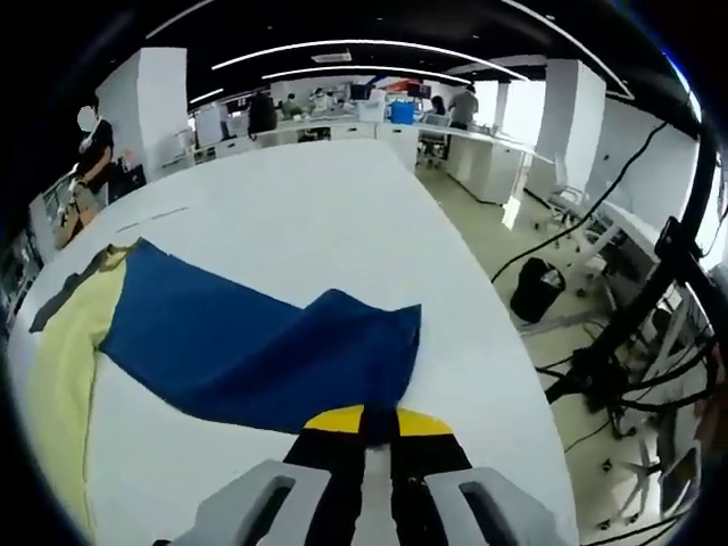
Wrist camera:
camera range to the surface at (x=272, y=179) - 42.8 centimetres
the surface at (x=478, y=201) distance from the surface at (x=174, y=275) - 282.5 centimetres
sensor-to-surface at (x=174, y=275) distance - 20.0 centimetres
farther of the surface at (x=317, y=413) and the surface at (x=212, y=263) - The surface at (x=212, y=263)
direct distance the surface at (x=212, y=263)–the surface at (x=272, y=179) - 29.6 centimetres
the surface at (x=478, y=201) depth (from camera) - 241.7 centimetres
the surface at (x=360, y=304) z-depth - 17.3 centimetres
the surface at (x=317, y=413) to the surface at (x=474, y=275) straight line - 17.8 centimetres
